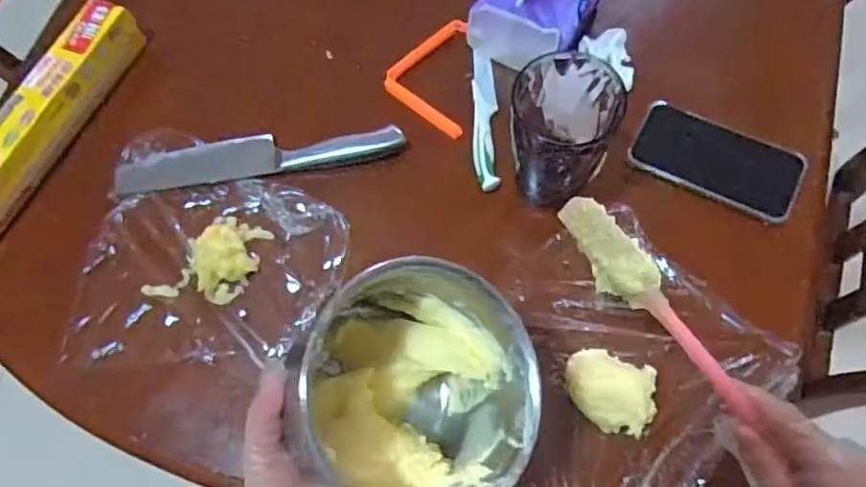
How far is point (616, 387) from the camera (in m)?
0.452
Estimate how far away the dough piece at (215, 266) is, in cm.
54.5
